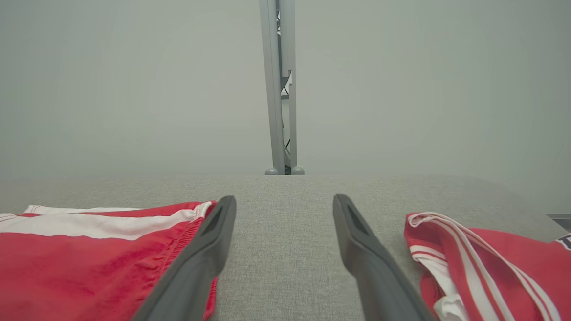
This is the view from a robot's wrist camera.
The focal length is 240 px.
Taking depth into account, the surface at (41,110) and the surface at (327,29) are 0.81 m apart.
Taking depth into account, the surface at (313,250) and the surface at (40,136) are 0.90 m apart.
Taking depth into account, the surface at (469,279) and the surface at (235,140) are 0.61 m apart.
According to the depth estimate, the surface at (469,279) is 0.16 m from the camera.
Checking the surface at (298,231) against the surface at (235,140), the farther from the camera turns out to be the surface at (235,140).
